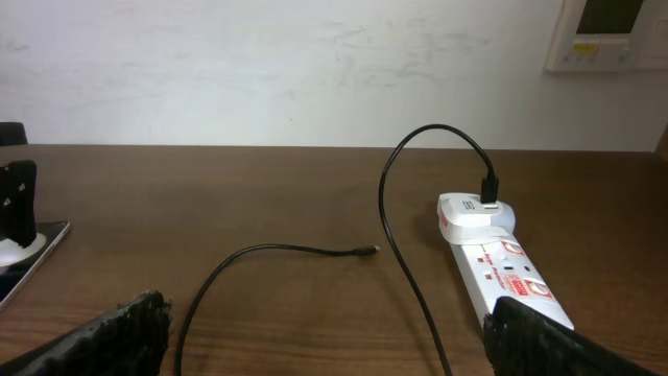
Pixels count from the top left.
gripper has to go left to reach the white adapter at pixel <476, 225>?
No.

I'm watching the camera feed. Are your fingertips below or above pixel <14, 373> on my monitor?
Above.

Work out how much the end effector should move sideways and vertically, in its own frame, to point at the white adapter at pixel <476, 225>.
Right: 14.1 cm and down: 10.1 cm.

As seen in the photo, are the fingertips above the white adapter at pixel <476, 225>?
No.

